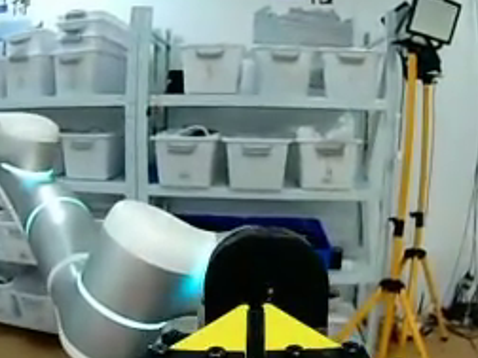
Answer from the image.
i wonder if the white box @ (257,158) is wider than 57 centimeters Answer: No.
